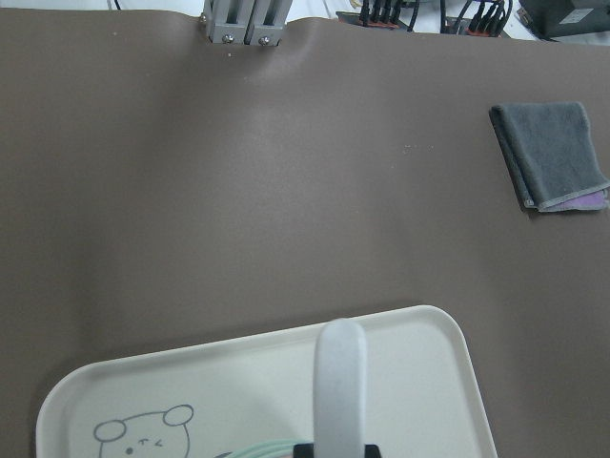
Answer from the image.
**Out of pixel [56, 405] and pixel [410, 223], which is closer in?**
pixel [56, 405]

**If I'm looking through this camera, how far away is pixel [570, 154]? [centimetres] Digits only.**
48.4

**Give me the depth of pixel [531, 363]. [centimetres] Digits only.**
39.2

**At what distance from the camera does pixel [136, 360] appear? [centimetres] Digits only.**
28.6

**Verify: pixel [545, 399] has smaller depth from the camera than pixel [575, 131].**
yes

